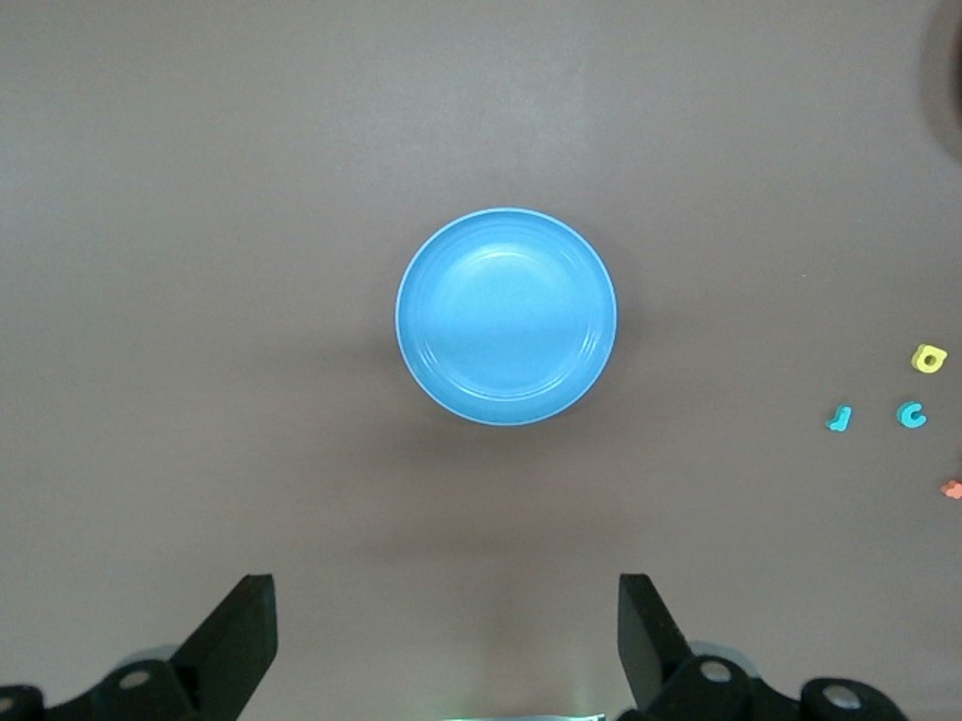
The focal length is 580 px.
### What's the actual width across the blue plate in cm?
19.6 cm

